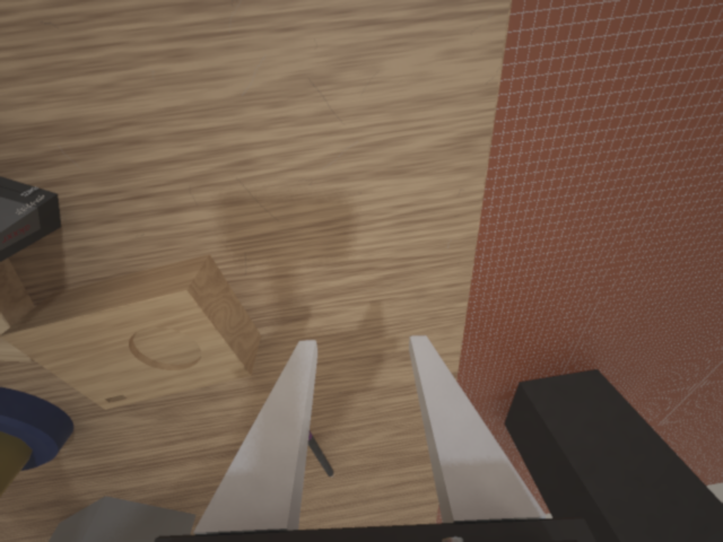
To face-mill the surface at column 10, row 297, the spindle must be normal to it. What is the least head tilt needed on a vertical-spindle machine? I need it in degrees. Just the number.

90

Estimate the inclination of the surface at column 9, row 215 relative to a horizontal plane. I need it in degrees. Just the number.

80

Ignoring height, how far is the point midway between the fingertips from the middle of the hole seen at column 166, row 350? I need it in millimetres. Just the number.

105

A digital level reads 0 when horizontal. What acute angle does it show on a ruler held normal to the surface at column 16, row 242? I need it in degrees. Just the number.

0

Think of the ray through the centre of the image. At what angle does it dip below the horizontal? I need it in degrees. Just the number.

55

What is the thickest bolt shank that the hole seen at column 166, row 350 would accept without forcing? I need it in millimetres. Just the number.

34

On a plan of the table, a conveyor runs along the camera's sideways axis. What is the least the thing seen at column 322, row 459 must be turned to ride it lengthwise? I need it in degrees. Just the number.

80

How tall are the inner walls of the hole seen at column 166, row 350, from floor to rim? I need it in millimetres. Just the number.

4

